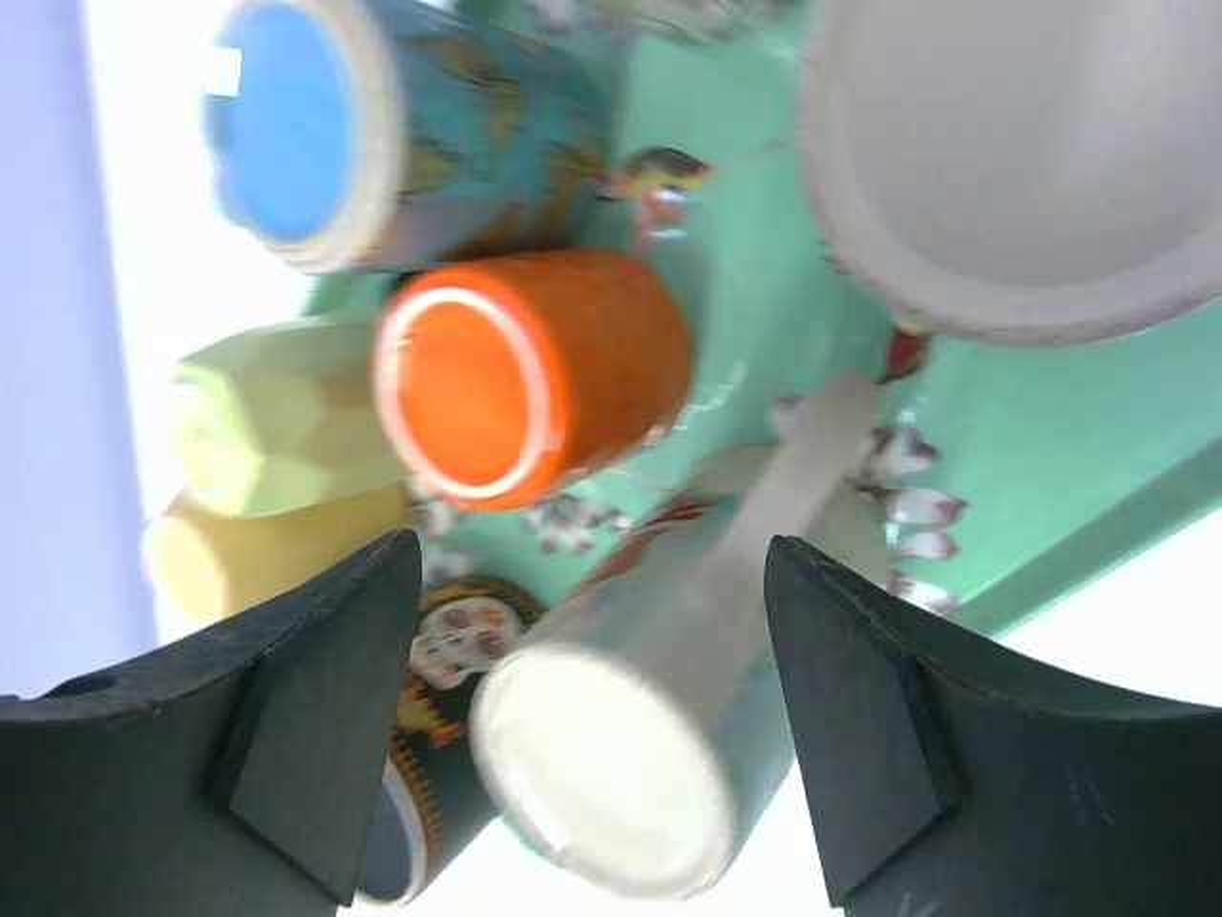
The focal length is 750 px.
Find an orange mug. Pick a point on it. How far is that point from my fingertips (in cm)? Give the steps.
Where the fingertips would meet: pixel (592, 551), depth ≈ 14.9 cm
Orange mug: pixel (526, 373), depth ≈ 22.7 cm
Ahead = object depth − fingertip depth = 22.7 − 14.9 = 7.8 cm
Right of the fingertips ≈ -2.2 cm
Down from the fingertips ≈ -4.4 cm
Total distance = √(ahead² + right² + down²) = √(7.8² + (-2.2)² + (-4.4)²) = 9.2 cm
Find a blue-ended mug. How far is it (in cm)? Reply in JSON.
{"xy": [306, 115], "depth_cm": 20.5}
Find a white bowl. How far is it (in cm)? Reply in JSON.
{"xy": [1012, 153], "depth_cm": 10.8}
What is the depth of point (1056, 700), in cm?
6.8
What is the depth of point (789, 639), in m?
0.131
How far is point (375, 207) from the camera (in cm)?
20.5
